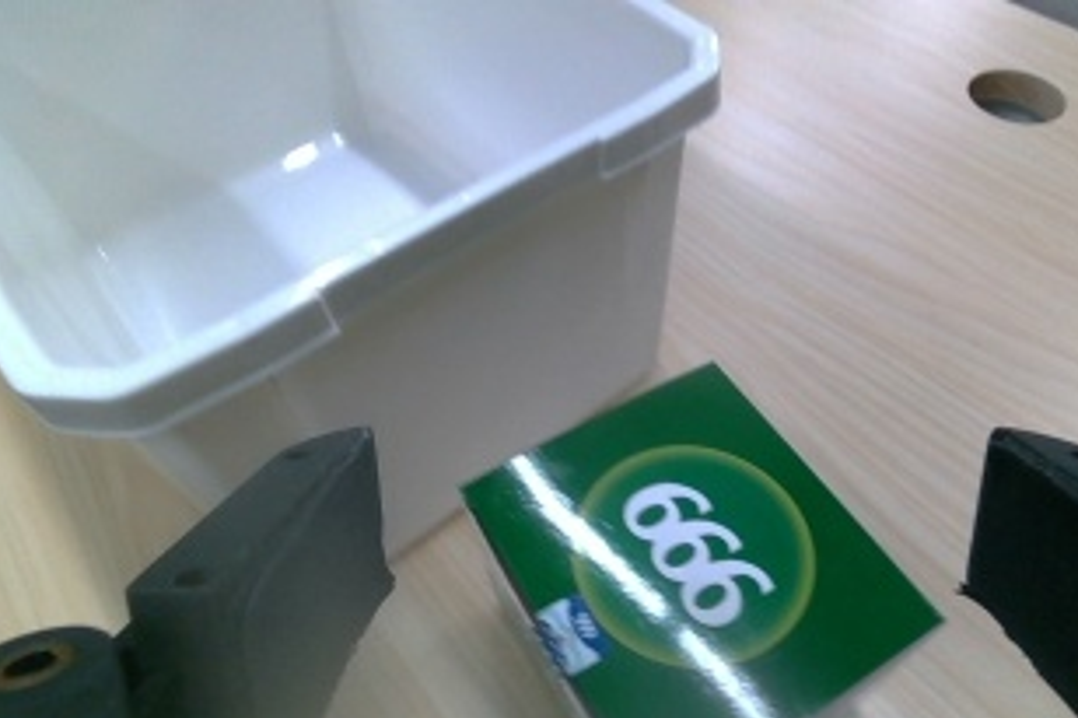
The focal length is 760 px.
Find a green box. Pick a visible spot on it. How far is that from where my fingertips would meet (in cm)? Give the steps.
Where the fingertips would meet: pixel (668, 464), depth ≈ 11.2 cm
Green box: pixel (719, 604), depth ≈ 16.5 cm
Forward = object depth − fingertip depth = 16.5 − 11.2 = 5.3 cm
Right of the fingertips ≈ 1.5 cm
Down from the fingertips ≈ 3.4 cm
Total distance = √(forward² + right² + down²) = √(5.3² + 1.5² + 3.4²) = 6.5 cm
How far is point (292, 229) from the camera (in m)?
0.348
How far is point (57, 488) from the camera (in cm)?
28.1
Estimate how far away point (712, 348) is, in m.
0.311
